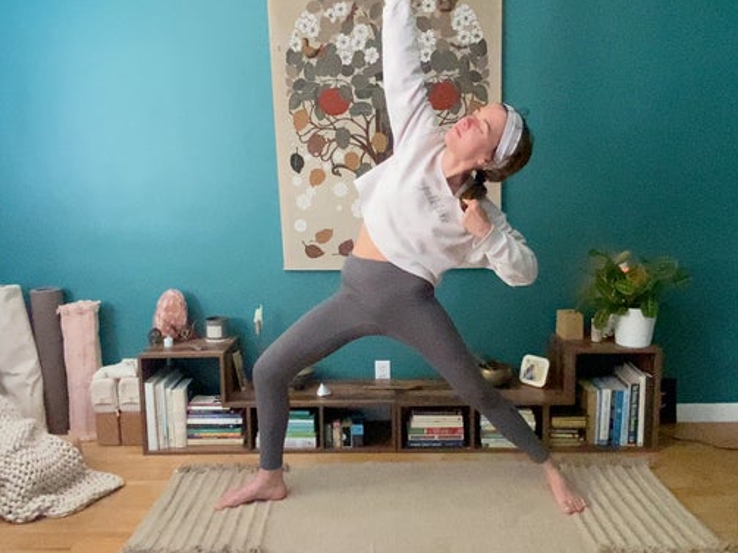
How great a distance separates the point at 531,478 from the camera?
2.63 metres

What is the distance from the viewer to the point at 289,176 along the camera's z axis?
3029 millimetres

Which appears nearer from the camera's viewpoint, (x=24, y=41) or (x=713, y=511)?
(x=713, y=511)

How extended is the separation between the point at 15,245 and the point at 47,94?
2.36 feet

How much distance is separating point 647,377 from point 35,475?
7.96 ft

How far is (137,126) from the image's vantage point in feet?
9.96

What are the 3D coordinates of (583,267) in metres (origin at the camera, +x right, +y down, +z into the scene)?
(0.98, -0.04, 3.10)

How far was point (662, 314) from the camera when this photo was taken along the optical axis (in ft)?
10.3

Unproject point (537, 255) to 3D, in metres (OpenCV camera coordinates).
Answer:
(0.77, -0.09, 3.08)

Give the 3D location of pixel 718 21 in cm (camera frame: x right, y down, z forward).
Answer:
(151, -110, 293)

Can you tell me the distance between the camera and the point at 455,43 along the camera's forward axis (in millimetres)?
2913

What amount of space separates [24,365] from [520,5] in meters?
2.71

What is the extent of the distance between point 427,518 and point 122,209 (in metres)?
1.92

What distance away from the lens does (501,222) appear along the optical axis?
86.7 inches

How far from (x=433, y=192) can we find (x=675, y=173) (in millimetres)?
1458

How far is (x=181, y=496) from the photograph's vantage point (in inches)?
99.6

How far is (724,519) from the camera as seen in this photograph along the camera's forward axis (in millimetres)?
2347

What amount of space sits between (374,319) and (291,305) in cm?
93

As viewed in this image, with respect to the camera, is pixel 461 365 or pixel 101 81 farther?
pixel 101 81

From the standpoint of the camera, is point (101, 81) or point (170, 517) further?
point (101, 81)

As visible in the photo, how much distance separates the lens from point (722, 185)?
3.04 meters
